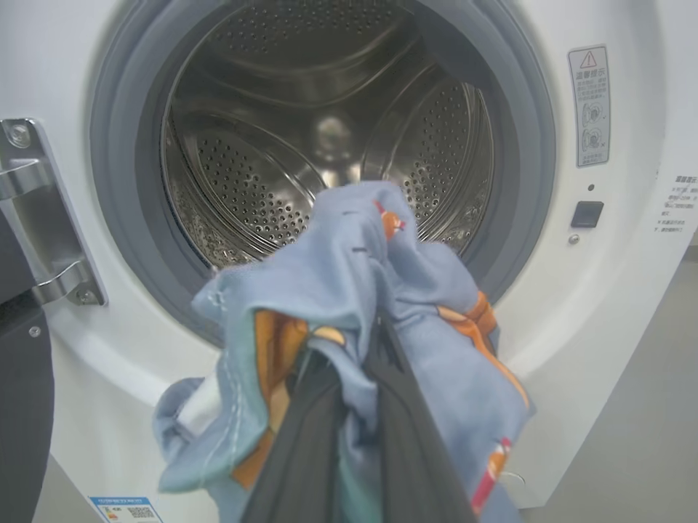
**The point at 343,112 or the point at 656,92: which one is nearer the camera?**
point at 656,92

**Is the point at 531,279 or is the point at 539,177 the farther one from the camera?**
point at 531,279

**How far is the point at 528,100 from where the picture was taken in centimetres? Round it. Leave out the unit.**
23

**Next: the point at 643,168 or the point at 82,362, which is closer to the camera?**
point at 643,168

**How far are the point at 343,112 and the point at 539,177 from each other in centimetres? Round it. Leave out the unit.**
32

